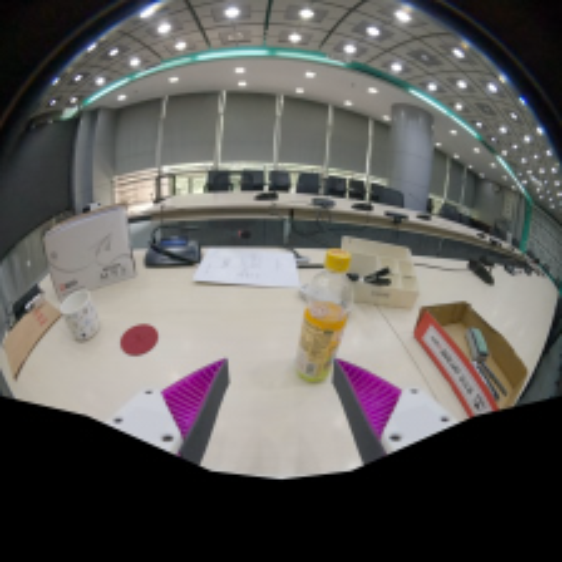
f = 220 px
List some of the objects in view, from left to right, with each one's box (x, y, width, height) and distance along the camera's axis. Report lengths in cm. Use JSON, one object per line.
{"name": "red round coaster", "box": [120, 324, 38, 32], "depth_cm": 36.2}
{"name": "white paper sheet", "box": [193, 248, 106, 38], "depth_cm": 64.9}
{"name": "black office chair", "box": [206, 171, 27, 22], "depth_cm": 416.6}
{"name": "black office chair", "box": [241, 171, 22, 20], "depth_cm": 431.7}
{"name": "black office chair", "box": [268, 171, 23, 22], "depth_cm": 470.6}
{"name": "plastic juice bottle", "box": [296, 248, 58, 133], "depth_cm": 25.2}
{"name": "black office chair", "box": [296, 173, 25, 20], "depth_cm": 457.4}
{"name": "black office chair", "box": [326, 176, 20, 22], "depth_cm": 493.2}
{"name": "white box", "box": [341, 236, 78, 73], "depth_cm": 58.2}
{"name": "black office chair", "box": [349, 181, 17, 20], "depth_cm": 553.1}
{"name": "black office chair", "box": [369, 183, 35, 25], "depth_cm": 308.7}
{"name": "black office chair", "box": [439, 203, 23, 20], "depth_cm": 327.2}

